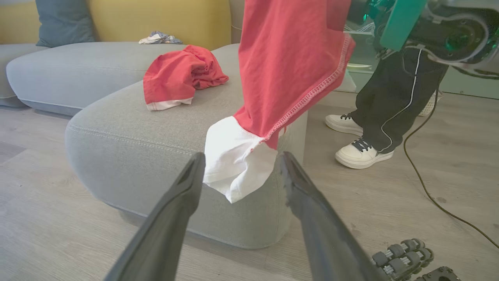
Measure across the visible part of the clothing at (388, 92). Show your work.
True span ≈ 21.6 cm
Edges: (369, 80), (419, 112)
Apparent span = √((419 − 369)² + (112 − 80)²) = 59 px
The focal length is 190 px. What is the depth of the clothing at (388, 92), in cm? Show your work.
Distance = focal length × true span ÷ apparent span = 190 × 21.6 ÷ 59 = 69.6 cm
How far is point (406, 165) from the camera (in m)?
0.806
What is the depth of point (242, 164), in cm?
23.2
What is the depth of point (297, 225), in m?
0.584
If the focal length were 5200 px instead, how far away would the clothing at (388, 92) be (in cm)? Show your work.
Distance = focal length × true span ÷ apparent span = 5200 × 21.6 ÷ 59 = 1903.7 cm
